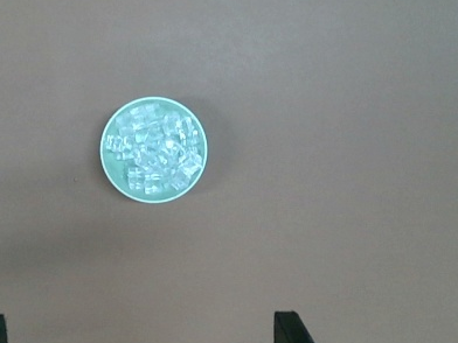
The axial distance from the jaws to the ice is 43 centimeters.
For the arm to point straight at the ice, its up/down shift in the gripper's own frame is 2 centimeters up.
